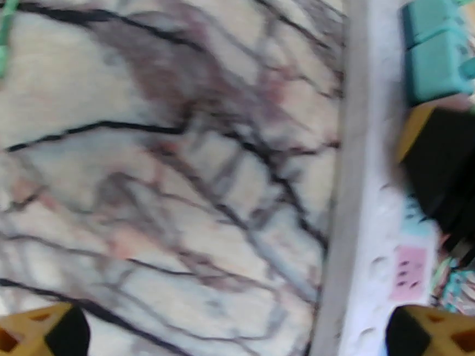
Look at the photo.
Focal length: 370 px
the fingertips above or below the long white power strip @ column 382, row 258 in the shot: below
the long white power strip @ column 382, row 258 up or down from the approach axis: down
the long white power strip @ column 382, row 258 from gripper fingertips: 12.8 cm
